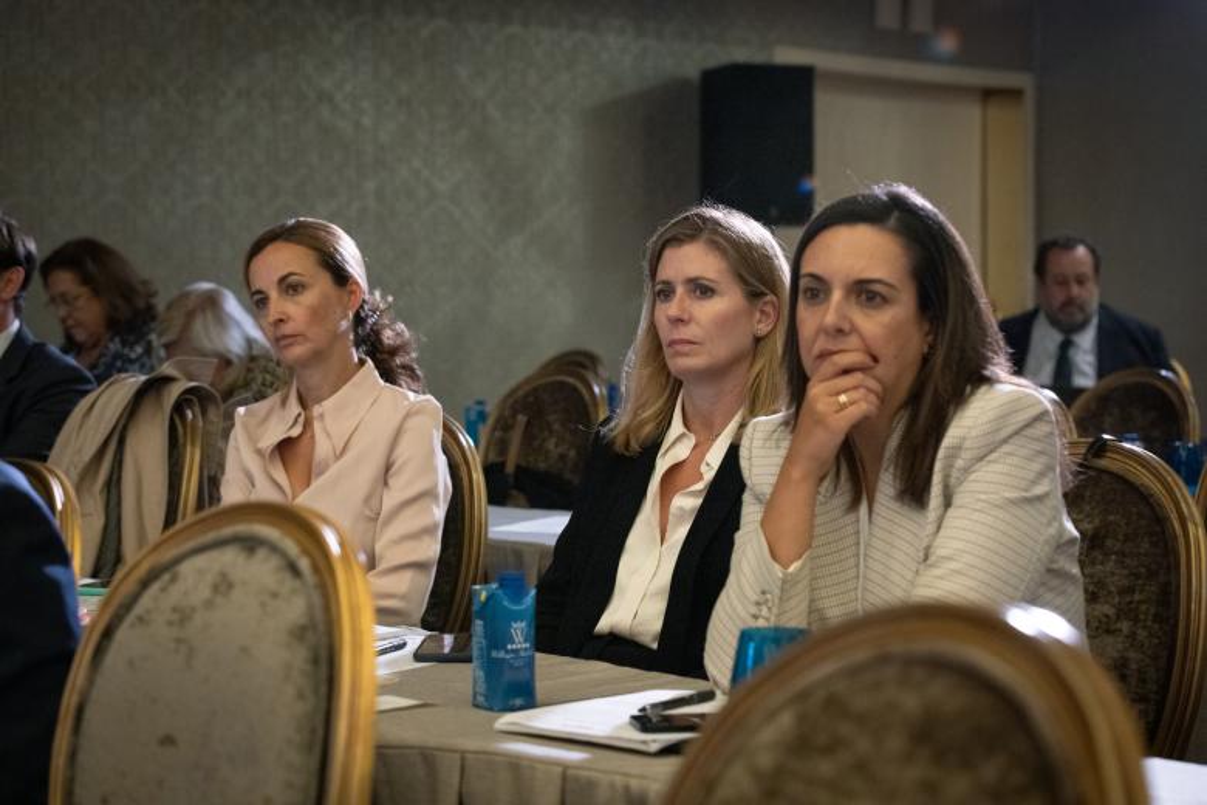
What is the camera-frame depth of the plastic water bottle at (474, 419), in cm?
1182.8
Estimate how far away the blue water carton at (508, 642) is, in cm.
398.0
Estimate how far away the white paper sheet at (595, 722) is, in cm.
371.5
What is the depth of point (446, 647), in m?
4.72
